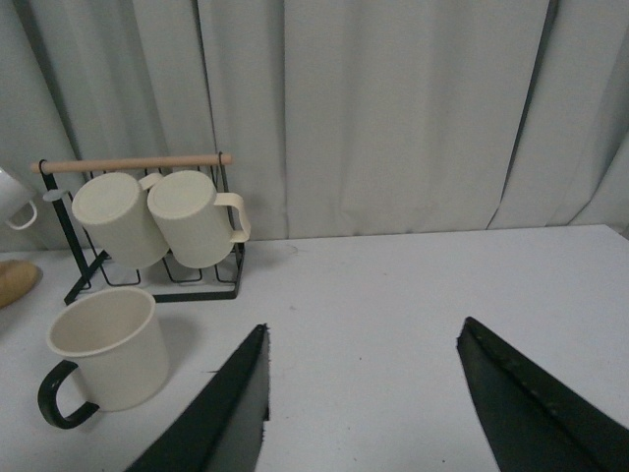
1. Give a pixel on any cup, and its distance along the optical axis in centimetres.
108,348, 32.6 cm
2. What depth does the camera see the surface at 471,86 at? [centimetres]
49.6 cm
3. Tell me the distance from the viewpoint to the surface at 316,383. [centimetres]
39.8 cm
